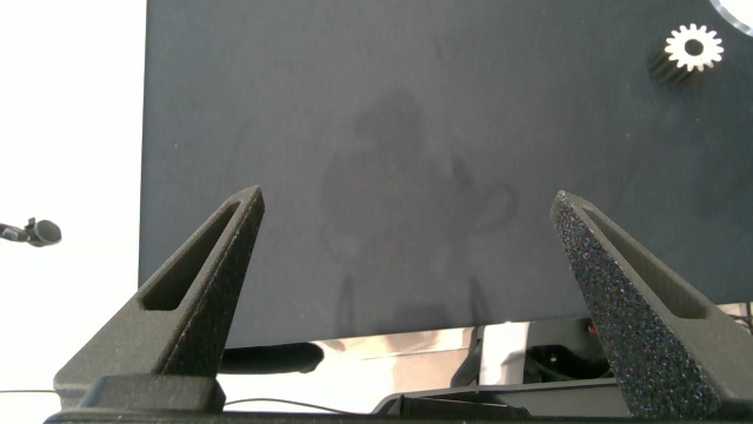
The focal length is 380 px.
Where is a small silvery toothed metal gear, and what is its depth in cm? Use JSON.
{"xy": [691, 52], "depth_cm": 31.5}
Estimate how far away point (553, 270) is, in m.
0.31
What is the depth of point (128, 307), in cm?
7.5
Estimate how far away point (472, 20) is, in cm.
35.9
